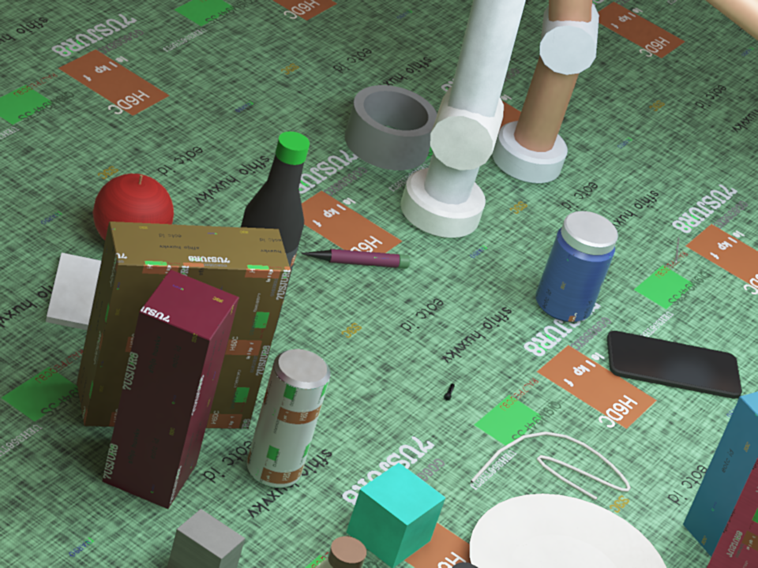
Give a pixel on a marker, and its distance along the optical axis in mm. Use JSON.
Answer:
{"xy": [362, 258], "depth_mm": 2403}

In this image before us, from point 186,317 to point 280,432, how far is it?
177 mm

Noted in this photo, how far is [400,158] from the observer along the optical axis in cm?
255.5

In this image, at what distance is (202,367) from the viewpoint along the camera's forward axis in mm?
1957

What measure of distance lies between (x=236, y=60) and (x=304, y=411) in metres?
0.72

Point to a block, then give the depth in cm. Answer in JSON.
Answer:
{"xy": [395, 514], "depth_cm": 204.5}

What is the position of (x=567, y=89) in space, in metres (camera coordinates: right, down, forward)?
(0.212, -0.219, 2.547)

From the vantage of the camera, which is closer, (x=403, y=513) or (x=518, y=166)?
(x=403, y=513)

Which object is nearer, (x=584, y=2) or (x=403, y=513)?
(x=403, y=513)

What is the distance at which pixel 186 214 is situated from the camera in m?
2.41

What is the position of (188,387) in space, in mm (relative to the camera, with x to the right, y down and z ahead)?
(-166, 91, 1976)

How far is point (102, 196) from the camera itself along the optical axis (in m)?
2.31

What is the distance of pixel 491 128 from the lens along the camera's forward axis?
2.41m

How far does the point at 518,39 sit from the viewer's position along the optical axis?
2.85 metres

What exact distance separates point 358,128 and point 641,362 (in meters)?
0.43

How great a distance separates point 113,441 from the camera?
2.04 meters

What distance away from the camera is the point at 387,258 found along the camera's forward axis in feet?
7.91

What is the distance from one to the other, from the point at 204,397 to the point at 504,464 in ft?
1.15

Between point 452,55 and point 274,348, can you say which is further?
point 452,55
